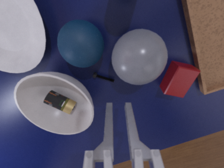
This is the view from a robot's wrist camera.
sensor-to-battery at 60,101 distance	7.6 in
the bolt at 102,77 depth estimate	7.3 in
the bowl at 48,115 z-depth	8.5 in
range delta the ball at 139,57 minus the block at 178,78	-1.9 in
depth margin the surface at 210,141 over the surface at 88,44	53.7 in
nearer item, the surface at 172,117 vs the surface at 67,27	the surface at 67,27
